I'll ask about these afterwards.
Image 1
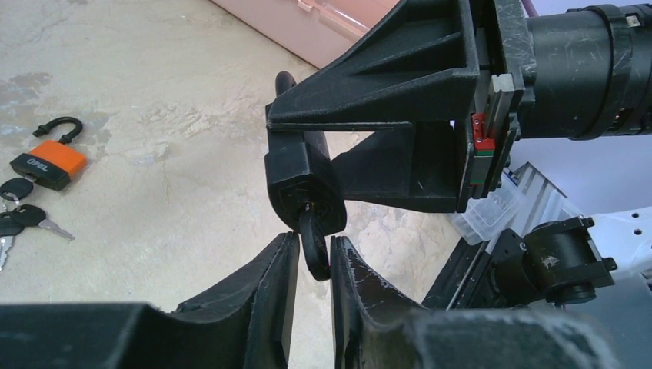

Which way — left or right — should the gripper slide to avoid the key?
right
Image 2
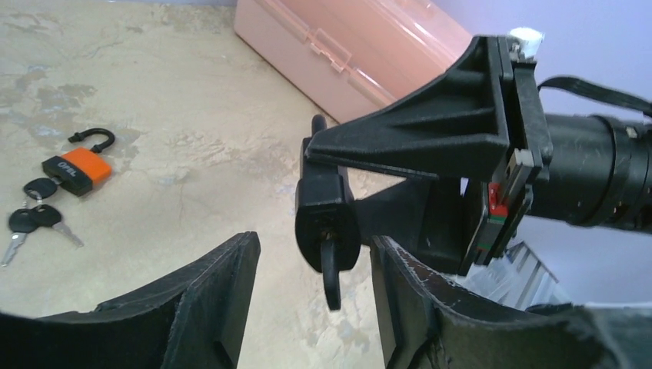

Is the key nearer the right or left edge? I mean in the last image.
left
